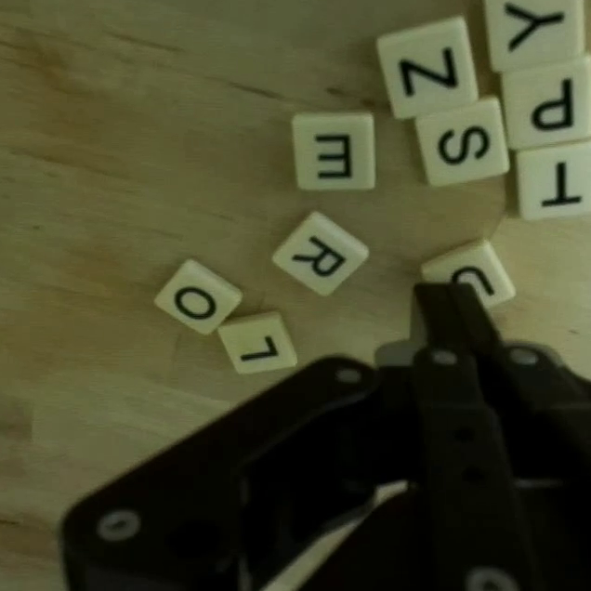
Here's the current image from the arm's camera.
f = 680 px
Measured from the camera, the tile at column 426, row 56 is 14.4 cm away.
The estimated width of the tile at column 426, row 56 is 1.9 cm.
